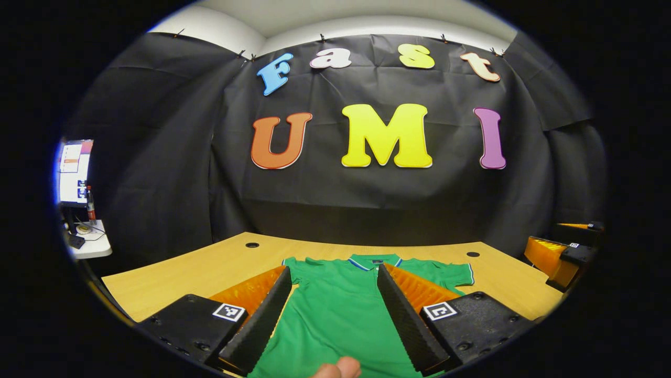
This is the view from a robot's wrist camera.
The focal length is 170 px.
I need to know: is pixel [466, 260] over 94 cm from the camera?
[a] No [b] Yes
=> [a]
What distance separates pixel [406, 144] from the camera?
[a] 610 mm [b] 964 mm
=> [a]
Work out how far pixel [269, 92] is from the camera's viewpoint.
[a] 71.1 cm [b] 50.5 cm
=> [a]
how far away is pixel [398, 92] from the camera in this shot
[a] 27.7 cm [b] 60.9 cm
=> [b]
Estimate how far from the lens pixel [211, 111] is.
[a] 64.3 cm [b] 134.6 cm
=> [a]
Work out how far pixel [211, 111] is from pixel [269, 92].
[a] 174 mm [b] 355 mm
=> [b]
